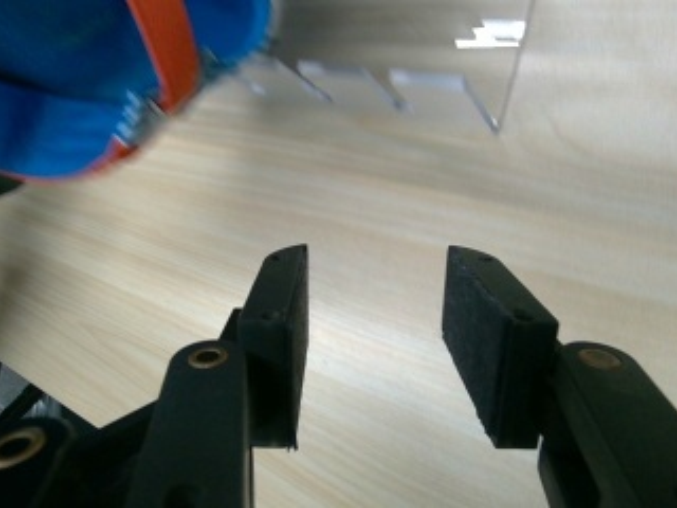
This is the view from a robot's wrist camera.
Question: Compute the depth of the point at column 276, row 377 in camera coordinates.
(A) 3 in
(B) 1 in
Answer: (A) 3 in

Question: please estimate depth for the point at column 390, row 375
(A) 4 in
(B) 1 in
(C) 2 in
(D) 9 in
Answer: (D) 9 in

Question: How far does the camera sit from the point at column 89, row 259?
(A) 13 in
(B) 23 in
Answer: (A) 13 in

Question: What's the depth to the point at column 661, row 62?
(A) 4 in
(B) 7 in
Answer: (B) 7 in

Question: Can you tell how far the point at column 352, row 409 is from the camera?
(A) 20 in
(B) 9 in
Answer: (B) 9 in

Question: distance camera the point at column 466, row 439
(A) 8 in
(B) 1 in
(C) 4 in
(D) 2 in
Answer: (A) 8 in

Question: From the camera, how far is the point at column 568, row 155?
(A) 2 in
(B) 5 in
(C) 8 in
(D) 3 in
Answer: (C) 8 in

